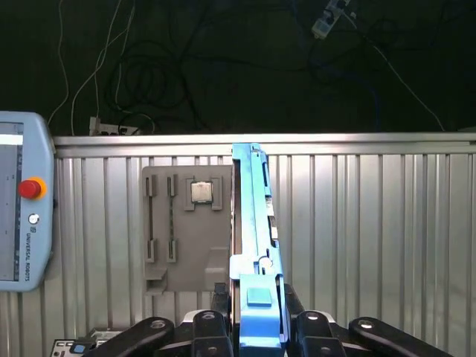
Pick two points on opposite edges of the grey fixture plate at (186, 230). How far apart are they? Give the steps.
Real size ≈ 21.8 cm
Edges: (187, 166), (189, 290)
Size in the image = √((189 - 187)² + (290 - 166)²) = 124 px
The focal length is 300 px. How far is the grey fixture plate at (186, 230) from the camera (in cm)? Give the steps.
Depth = focal length · real size / size in the image = 300 · 21.8 / 124 = 52.7 cm
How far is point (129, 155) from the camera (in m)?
0.51
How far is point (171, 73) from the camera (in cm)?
135.2
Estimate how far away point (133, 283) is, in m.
0.52
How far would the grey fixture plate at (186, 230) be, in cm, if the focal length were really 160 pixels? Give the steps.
Depth = focal length · real size / size in the image = 160 · 21.8 / 124 = 28.1 cm
